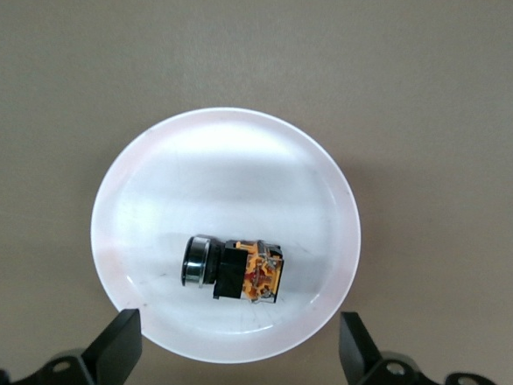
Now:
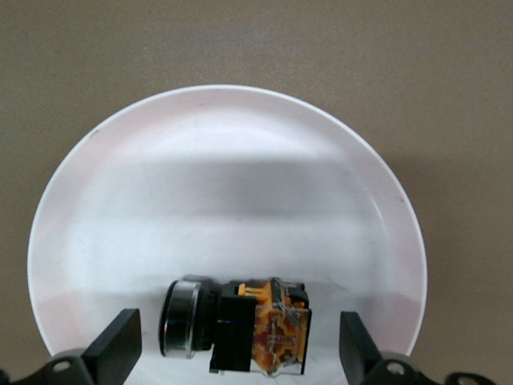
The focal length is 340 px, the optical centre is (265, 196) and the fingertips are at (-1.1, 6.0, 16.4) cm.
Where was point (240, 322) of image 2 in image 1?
[236, 265]
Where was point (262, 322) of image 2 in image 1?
[251, 266]
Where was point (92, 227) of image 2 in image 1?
[135, 196]
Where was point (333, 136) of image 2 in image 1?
[307, 148]
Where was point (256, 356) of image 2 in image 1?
[245, 288]
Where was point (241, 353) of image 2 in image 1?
[235, 287]
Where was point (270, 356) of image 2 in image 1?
[254, 289]
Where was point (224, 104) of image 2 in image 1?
[236, 120]
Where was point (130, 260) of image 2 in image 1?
[159, 221]
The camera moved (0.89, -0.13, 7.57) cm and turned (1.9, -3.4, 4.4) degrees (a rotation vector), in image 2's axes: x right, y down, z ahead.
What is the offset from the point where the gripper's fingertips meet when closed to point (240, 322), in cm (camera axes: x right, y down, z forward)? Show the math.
In image 1: (236, 265)
Lens distortion: small
Without the rotation = (236, 265) rotated by (-1.9, 3.4, -4.4) degrees = (262, 278)
Disparity in y = 278 - 322 = -44 px
Pixels from centre = 278 - 196 = 82 px
Depth = (focal length * move down - pixels from centre * move ahead) / disparity = (340 * (-0.13) - 82 * 7.57) / (-44) = (-44.2 - 620.74) / (-44) = -664.94 / (-44) = 15.1 cm
Right of the camera = (x - centre x) * depth / focal length = (240 - 265) * 15.1 / 340 = -1.1 cm
Down from the camera = (y - centre y) * depth / focal length = (322 - 196) * 15.1 / 340 = 5.6 cm
Offset = (right, down, depth) - fingertips = (-1.1, 5.6, 15.1) - (-1.1, 6.0, 16.4) = (0.0, -0.4, -1.3) cm
Between the fingers? yes
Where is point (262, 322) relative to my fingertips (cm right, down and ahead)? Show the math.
In image 1: (251, 266)
Lens distortion: small
Without the rotation = (251, 266) rotated by (-1.9, 3.4, -4.4) degrees = (277, 278)
Disparity in y = 278 - 322 = -44 px
Pixels from centre = 278 - 196 = 82 px
Depth = (focal length * move down - pixels from centre * move ahead) / disparity = (340 * (-0.13) - 82 * 7.57) / (-44) = (-44.2 - 620.74) / (-44) = -664.94 / (-44) = 15.1 cm
Right of the camera = (x - centre x) * depth / focal length = (262 - 265) * 15.1 / 340 = -0.1 cm
Down from the camera = (y - centre y) * depth / focal length = (322 - 196) * 15.1 / 340 = 5.6 cm
Offset = (right, down, depth) - fingertips = (-0.1, 5.6, 15.1) - (-1.1, 6.0, 16.4) = (1.0, -0.4, -1.3) cm
Between the fingers? yes
